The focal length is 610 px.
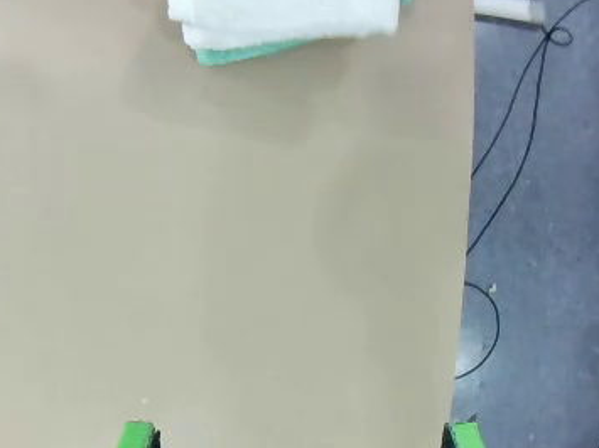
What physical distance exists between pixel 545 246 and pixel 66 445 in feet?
4.135

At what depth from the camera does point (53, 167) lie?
1.648ft

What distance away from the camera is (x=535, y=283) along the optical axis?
1442 millimetres

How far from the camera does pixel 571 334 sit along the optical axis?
1.445m

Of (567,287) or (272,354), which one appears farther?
(567,287)

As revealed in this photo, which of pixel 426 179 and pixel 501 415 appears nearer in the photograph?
pixel 426 179

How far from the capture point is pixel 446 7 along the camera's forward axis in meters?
0.523

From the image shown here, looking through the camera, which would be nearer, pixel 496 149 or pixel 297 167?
pixel 297 167

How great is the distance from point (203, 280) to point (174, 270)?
0.085 ft

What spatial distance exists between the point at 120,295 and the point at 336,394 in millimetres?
205

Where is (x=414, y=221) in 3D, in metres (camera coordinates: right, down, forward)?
(0.098, -0.003, 0.519)

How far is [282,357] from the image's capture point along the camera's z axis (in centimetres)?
51.1

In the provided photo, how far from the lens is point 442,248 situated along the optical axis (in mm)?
520

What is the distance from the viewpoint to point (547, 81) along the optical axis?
1441mm

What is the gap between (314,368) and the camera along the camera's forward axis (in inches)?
20.19

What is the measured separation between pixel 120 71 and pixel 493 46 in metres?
1.170

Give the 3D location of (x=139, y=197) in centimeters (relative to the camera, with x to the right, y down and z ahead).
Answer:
(-13.5, -2.4, 50.6)

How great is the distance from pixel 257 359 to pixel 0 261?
0.245 meters

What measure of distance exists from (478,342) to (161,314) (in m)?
1.108

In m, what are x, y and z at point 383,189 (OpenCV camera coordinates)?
(0.072, -0.030, 0.517)

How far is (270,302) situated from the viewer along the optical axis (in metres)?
0.511
